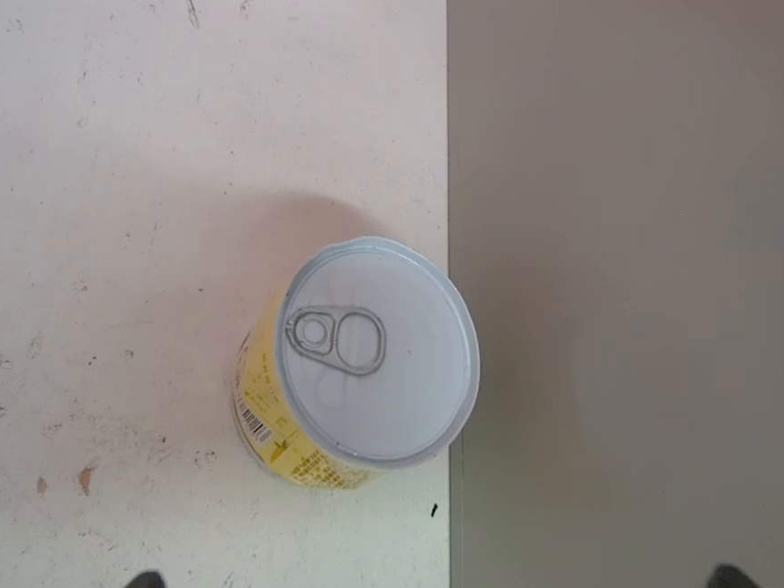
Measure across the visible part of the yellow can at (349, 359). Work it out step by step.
True span ≈ 6.8 cm
Edge pixels: (310, 260), (392, 468)
Apparent span = sqrt((392 - 310)^2 + (468 - 260)^2) = 224 px
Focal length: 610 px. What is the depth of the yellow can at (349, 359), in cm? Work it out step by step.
Distance = focal length * true span / apparent span = 610 * 6.8 / 224 = 18.5 cm
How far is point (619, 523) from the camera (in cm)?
17.8
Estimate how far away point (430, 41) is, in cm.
35.9
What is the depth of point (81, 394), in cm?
20.8
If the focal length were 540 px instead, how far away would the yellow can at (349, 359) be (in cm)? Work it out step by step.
Distance = focal length * true span / apparent span = 540 * 6.8 / 224 = 16.4 cm
